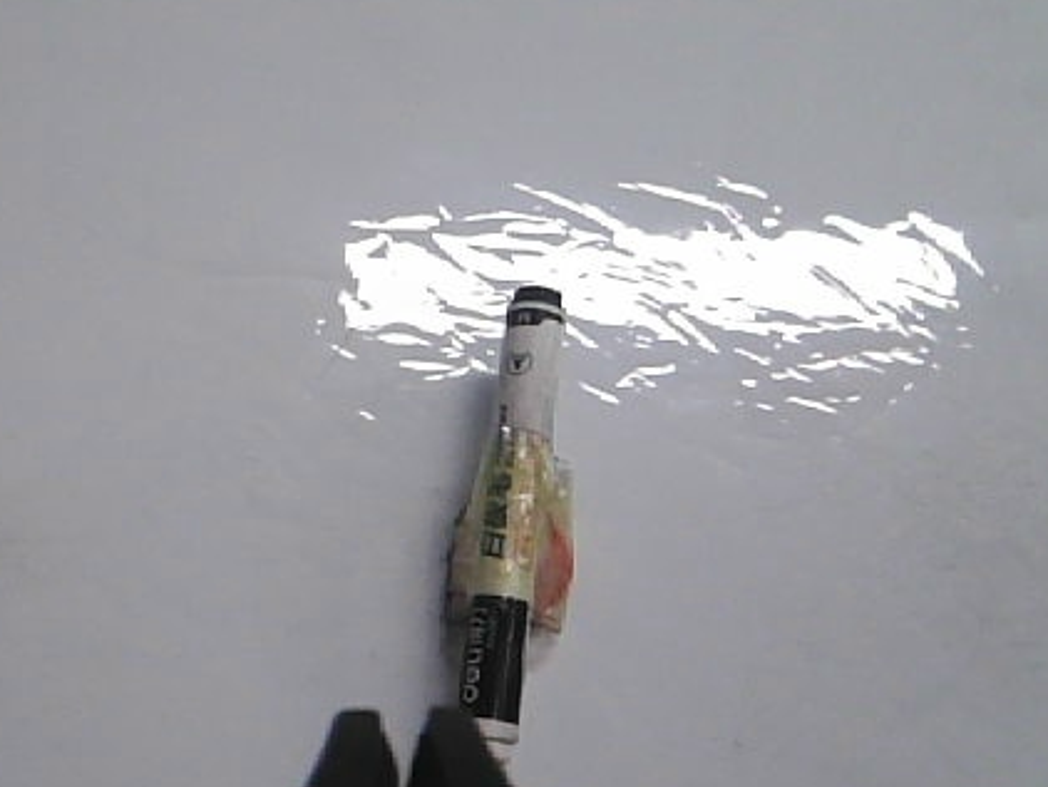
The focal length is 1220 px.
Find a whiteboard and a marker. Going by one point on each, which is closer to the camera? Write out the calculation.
Whiteboard: at (65, 251), depth ≈ 32.8 cm
Marker: at (512, 530), depth ≈ 28.5 cm
Compare the depths: 28.5 < 32.8
Closer: marker
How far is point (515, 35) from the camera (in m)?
0.369
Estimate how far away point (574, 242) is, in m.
0.345
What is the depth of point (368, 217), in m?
0.341
